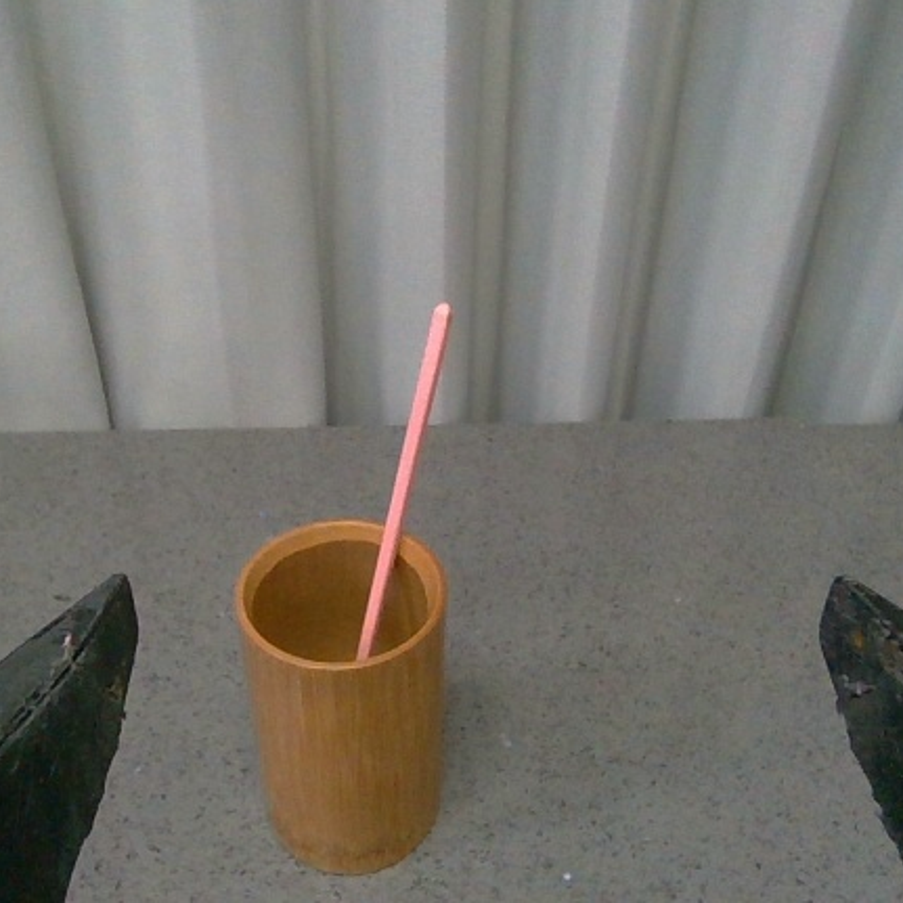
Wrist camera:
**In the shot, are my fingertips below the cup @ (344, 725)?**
no

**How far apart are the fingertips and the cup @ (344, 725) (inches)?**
8.7 inches

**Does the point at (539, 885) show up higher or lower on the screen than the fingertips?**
lower

